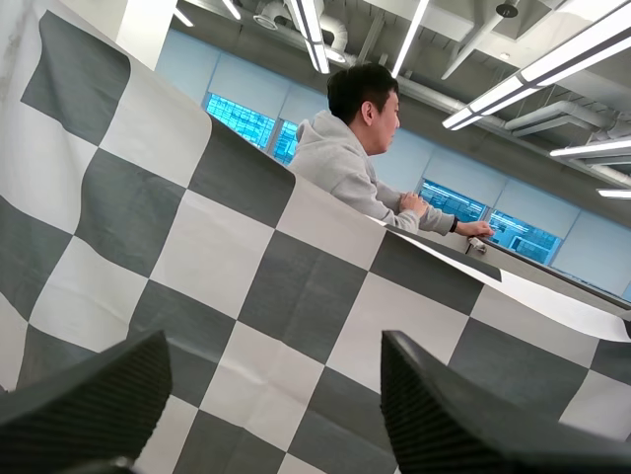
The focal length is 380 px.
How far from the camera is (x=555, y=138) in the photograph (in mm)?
4807

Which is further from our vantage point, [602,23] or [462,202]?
[462,202]

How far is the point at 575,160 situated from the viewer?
466.2cm

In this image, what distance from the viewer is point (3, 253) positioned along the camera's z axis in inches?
24.58

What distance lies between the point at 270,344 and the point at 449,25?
3291 millimetres

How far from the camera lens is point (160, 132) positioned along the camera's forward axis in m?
0.564

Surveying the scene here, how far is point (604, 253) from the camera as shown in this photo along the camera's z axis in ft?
16.536

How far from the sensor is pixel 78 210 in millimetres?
595

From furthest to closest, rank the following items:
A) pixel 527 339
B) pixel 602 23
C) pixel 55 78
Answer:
pixel 602 23 > pixel 55 78 > pixel 527 339

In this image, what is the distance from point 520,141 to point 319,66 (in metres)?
2.706

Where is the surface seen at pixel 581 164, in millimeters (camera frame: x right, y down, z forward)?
(3210, -933, 4609)

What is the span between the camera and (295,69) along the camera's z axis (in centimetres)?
509.2

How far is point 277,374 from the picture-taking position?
1.896ft

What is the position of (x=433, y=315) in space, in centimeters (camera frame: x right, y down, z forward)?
(16.4, 10.6, 54.1)

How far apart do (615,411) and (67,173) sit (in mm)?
845

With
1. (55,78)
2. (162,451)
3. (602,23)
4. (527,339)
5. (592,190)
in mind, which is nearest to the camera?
(527,339)

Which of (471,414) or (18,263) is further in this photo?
(18,263)

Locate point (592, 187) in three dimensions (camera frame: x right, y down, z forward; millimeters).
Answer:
(3576, -702, 4932)

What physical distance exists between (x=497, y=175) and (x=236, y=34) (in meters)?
4.025

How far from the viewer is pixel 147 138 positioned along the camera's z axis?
1.862 feet

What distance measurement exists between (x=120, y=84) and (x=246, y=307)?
0.381m

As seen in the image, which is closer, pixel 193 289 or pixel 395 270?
pixel 395 270

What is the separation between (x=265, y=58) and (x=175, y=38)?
135.2 cm
